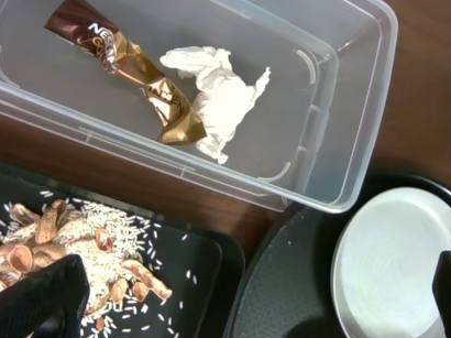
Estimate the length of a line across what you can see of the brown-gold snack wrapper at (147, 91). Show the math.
Physical size ≈ 14.6 cm
Edge pixels: (60, 5), (197, 140)
Size in the image = √((197 − 60)² + (140 − 5)²) = 192 px
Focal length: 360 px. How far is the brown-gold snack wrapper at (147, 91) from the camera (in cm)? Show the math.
Distance = focal length × physical size / size in the image = 360 × 14.6 / 192 = 27.4 cm
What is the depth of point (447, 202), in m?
0.414
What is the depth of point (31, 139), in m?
0.292
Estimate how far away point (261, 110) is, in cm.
36.2
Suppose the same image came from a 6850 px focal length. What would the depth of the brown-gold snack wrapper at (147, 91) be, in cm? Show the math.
Distance = focal length × physical size / size in the image = 6850 × 14.6 / 192 = 520.9 cm
